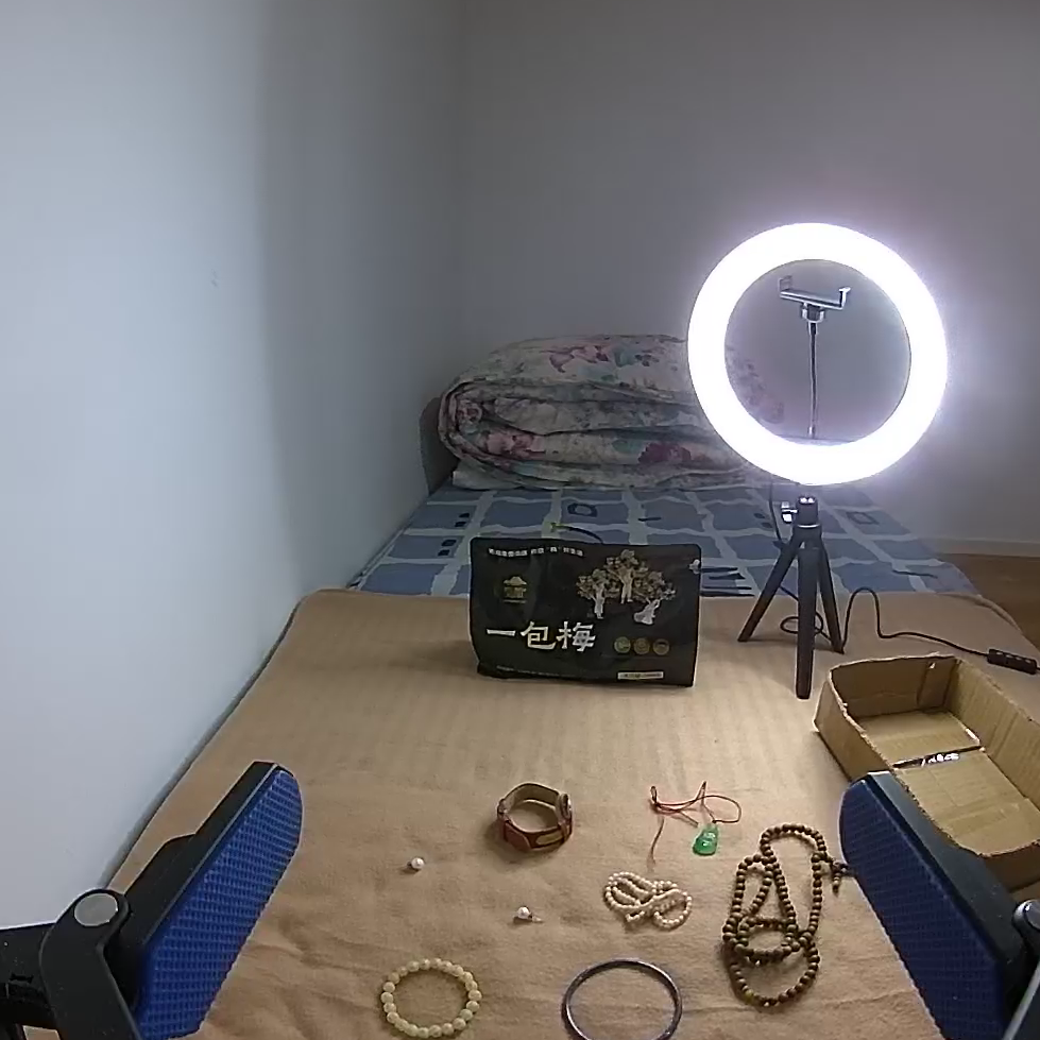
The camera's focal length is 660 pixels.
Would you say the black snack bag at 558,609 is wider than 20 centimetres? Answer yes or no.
no

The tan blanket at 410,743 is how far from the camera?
57.5 centimetres

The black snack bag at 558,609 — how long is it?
23.3 centimetres

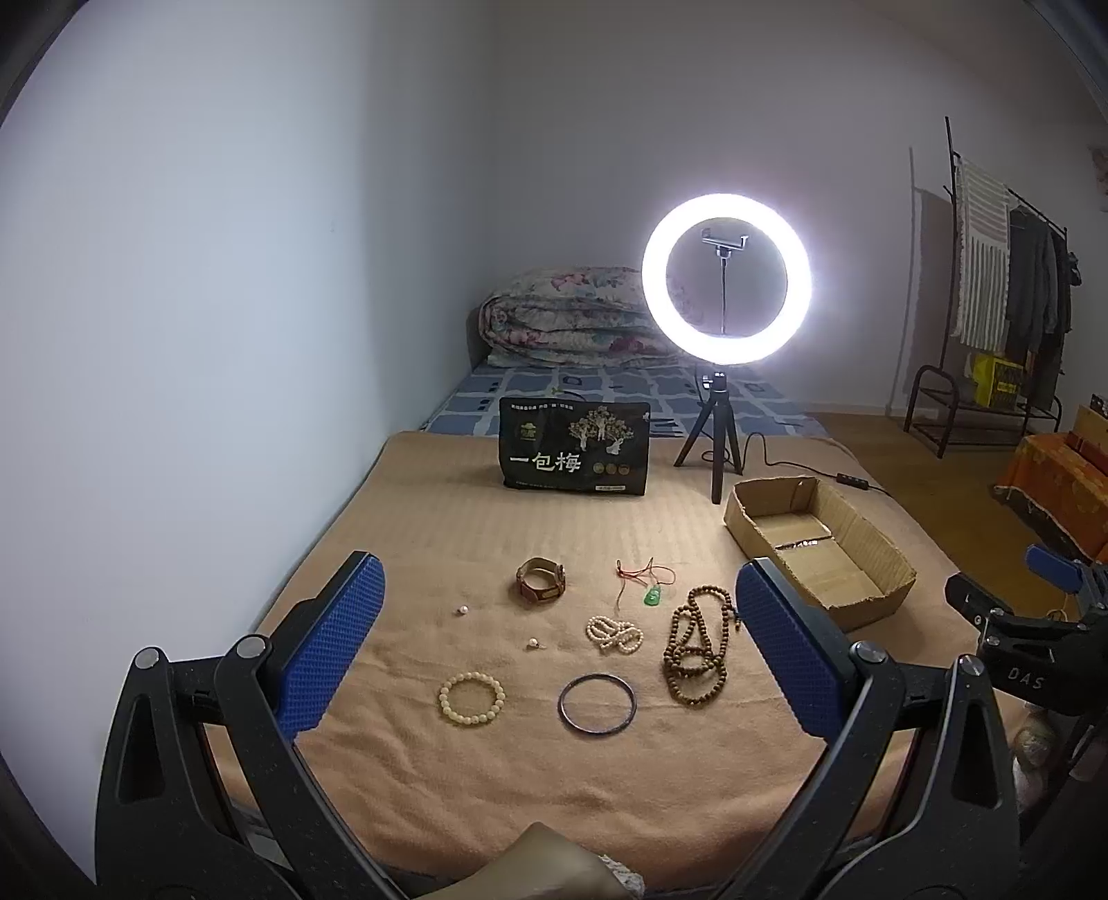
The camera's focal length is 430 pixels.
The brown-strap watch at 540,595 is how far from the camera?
45.2 centimetres

